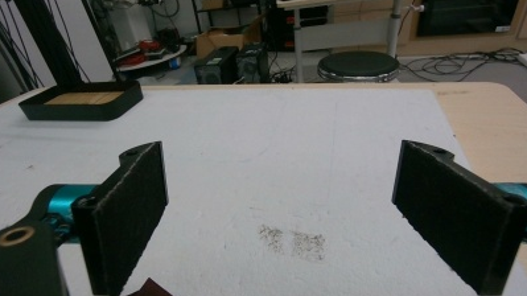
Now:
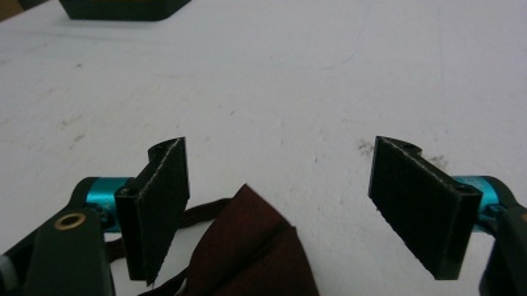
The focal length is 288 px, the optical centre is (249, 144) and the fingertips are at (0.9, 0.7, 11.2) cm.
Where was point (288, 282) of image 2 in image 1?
out of view
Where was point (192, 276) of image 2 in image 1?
out of view
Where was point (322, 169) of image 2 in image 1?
[229, 254]
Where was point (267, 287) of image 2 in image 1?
out of view
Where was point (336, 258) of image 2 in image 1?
out of view
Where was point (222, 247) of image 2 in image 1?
out of view
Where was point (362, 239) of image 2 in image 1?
out of view
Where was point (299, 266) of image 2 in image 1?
out of view
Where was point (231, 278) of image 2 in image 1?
out of view
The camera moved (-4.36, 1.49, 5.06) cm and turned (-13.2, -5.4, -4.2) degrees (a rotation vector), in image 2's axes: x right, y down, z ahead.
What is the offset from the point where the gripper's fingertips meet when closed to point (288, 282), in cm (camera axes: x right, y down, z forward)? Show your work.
Match in image 1: out of view, so can't triangulate
Estimated depth ≈ 12.4 cm
Right of the camera = (x - centre x) × depth / focal length = (288 - 249) × 12.4 / 288 = 1.7 cm
Down from the camera = (y - centre y) × depth / focal length = (282 - 144) × 12.4 / 288 = 5.9 cm
From the fingertips = (right, down, depth) - fingertips = (1.7, 5.9, 12.4) - (0.9, 0.7, 11.2) = (0.8, 5.2, 1.2) cm
Would closing now pinch that exact spot? no
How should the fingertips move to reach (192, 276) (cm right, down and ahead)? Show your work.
Match in image 1: out of view, so can't triangulate
Estimated depth ≈ 13.2 cm
Right of the camera = (x - centre x) × depth / focal length = (192 - 249) × 13.2 / 288 = -2.6 cm
Down from the camera = (y - centre y) × depth / focal length = (276 - 144) × 13.2 / 288 = 6.0 cm
From the fingertips = (right, down, depth) - fingertips = (-2.6, 6.0, 13.2) - (0.9, 0.7, 11.2) = (-3.5, 5.3, 2.0) cm
Would closing now pinch that exact spot? no
